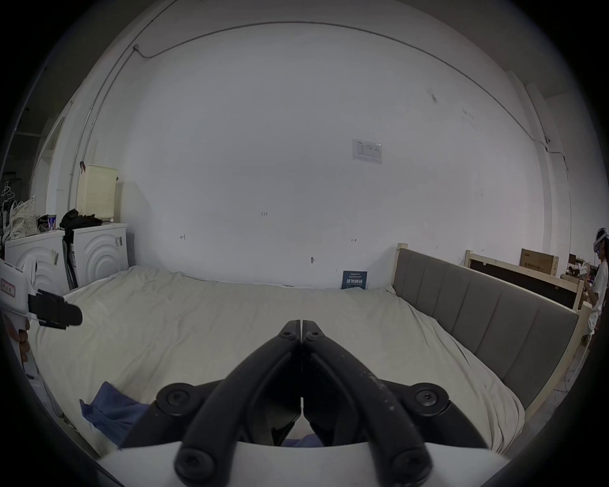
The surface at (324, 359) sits 7 cm from the camera.
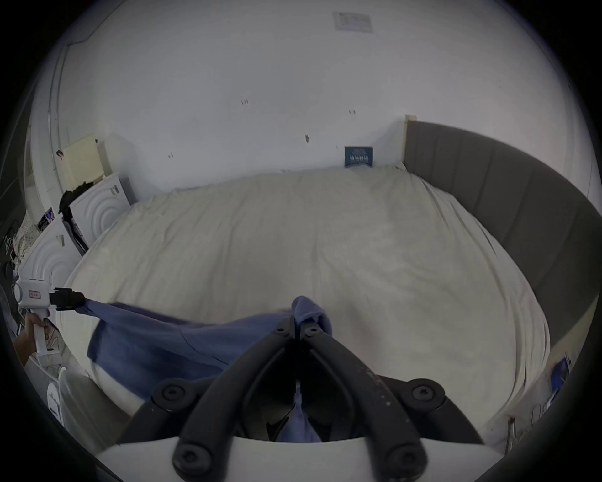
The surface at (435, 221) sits 43 cm from the camera.
